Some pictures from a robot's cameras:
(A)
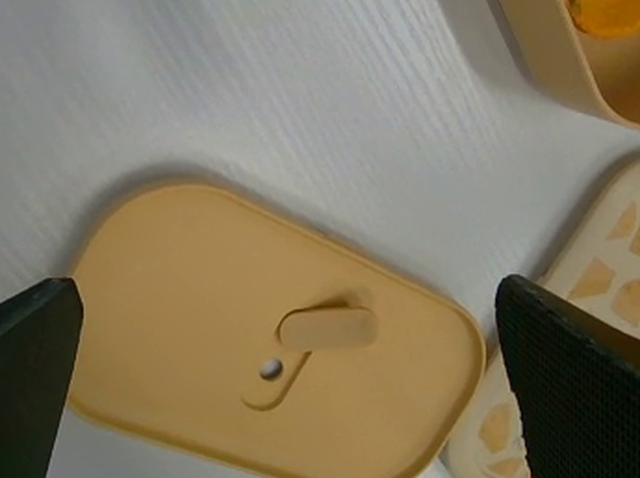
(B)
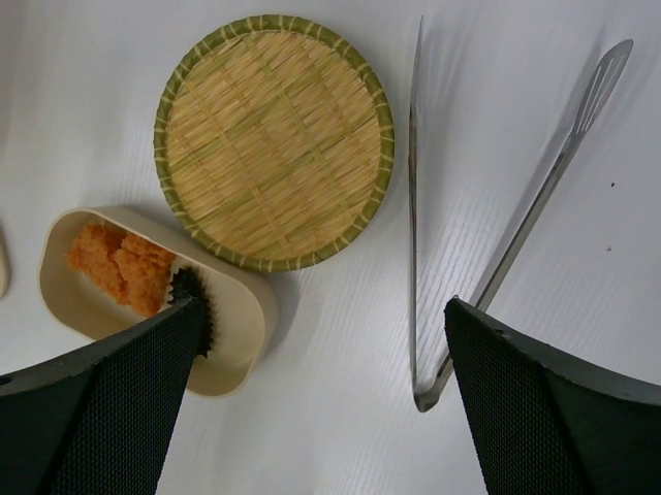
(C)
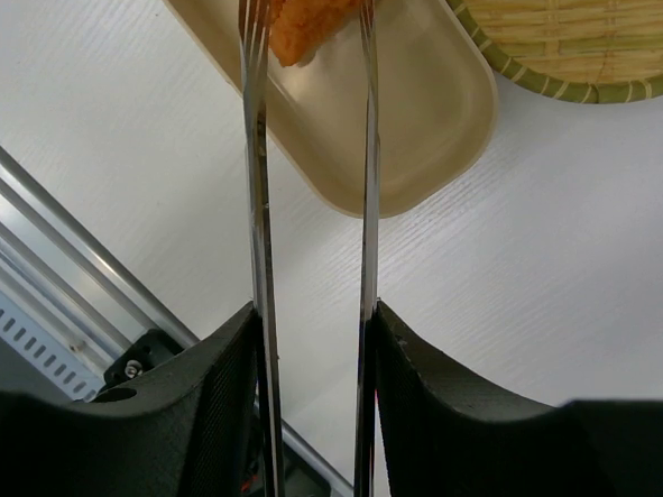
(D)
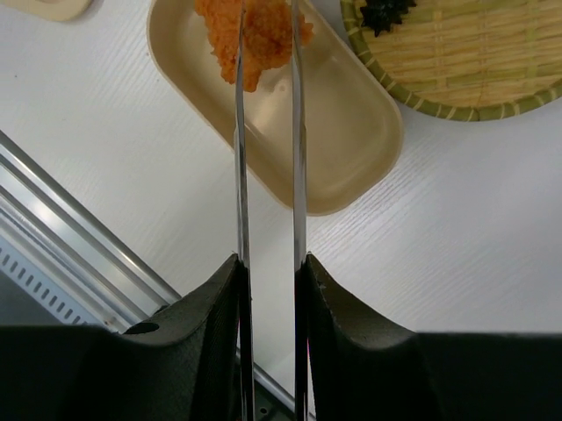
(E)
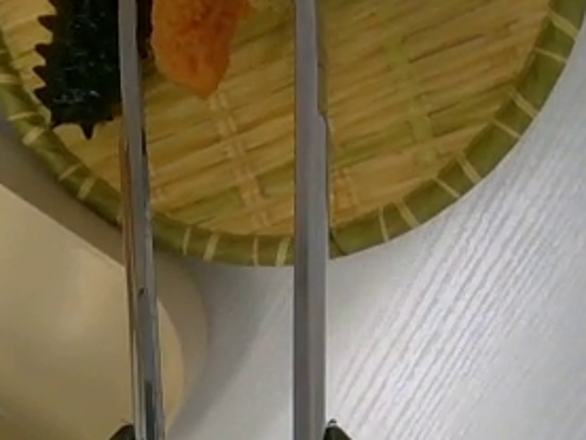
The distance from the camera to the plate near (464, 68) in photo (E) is 24.0cm.
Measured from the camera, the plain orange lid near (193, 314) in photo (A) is 27.2cm away.
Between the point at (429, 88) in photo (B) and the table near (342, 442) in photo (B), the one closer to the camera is the point at (429, 88) in photo (B).
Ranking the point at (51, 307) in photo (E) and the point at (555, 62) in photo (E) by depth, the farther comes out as the point at (51, 307) in photo (E).
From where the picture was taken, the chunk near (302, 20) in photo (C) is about 21.6cm away.
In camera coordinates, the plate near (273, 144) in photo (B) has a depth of 30.1cm.
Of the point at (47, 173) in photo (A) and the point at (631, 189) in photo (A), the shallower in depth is the point at (47, 173) in photo (A).
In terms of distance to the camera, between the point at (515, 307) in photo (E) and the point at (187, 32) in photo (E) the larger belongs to the point at (515, 307) in photo (E).
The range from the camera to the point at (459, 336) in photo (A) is 32.4cm.
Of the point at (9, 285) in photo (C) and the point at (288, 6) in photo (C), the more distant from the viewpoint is the point at (9, 285) in photo (C).
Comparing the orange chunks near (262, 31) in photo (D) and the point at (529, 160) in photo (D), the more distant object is the point at (529, 160) in photo (D).
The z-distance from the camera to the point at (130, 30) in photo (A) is 23.2cm.
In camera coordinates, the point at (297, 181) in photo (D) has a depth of 26.8cm.
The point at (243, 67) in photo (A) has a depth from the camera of 25.1cm.
